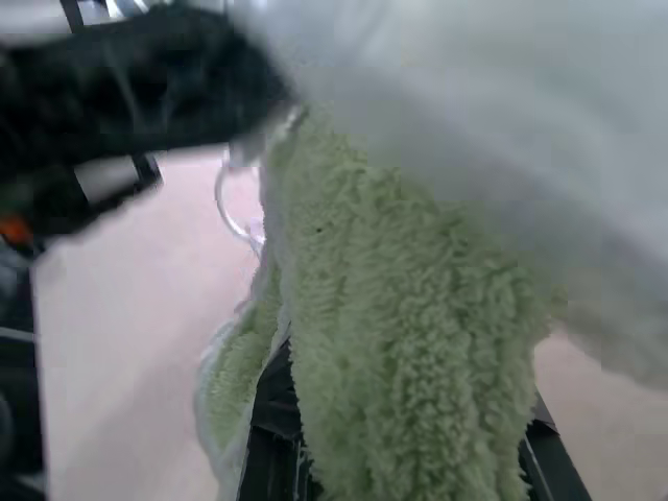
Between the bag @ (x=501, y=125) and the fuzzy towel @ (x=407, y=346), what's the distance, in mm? Roughly 44 mm.
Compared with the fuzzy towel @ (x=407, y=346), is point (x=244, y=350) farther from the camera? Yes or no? Yes.
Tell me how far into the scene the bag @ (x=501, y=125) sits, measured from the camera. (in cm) Roughly 7.3 cm.
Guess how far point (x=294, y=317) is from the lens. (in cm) Roughly 6.1 cm.
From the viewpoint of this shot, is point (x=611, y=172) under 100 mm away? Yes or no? Yes.
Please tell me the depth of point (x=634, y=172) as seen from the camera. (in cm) Roughly 7.1 cm.
